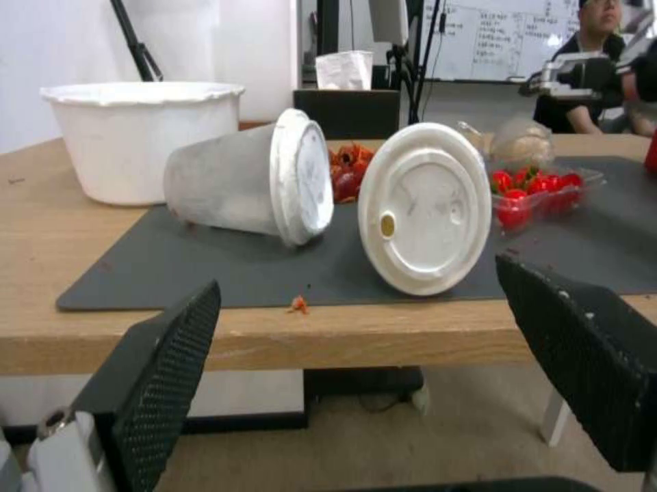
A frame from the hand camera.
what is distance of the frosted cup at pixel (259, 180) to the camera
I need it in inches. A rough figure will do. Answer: 10 inches
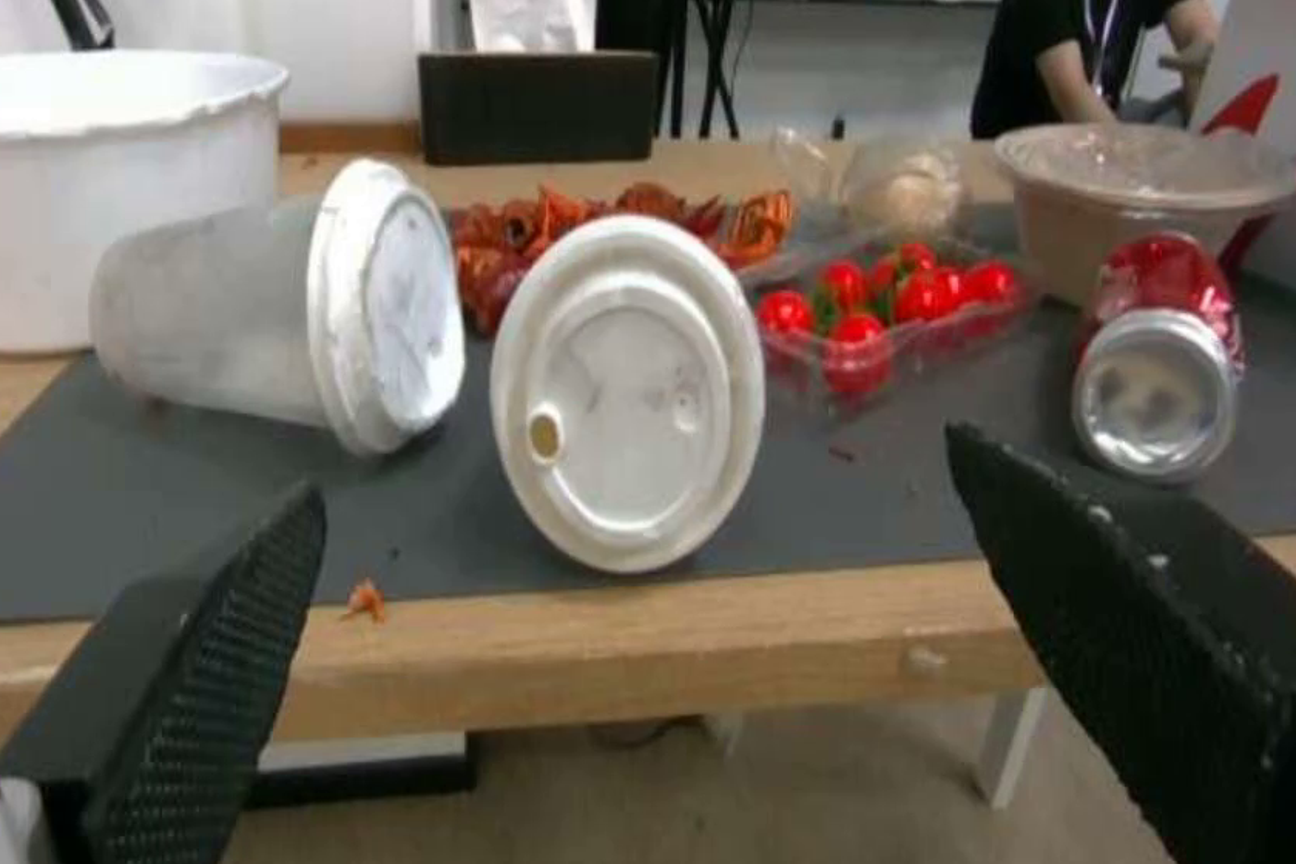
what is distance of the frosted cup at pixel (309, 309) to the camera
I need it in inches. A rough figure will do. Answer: 10 inches
